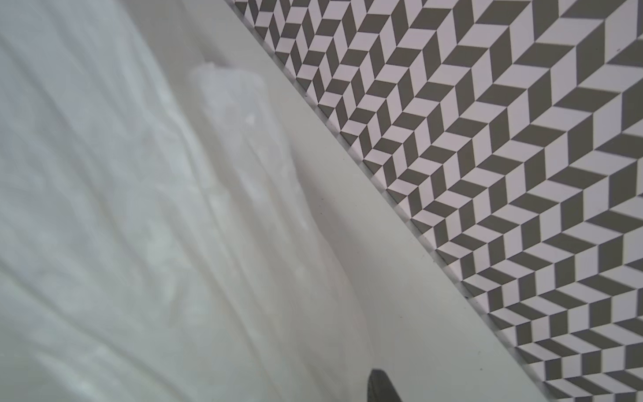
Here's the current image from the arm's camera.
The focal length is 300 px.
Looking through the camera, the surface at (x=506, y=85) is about twenty-nine centimetres away.
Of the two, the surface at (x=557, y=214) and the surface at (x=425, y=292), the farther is the surface at (x=425, y=292).
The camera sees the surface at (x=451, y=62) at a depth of thirty centimetres.
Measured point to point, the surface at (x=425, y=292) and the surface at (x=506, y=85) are twenty-two centimetres apart.
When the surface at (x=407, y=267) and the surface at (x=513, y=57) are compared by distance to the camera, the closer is the surface at (x=513, y=57).
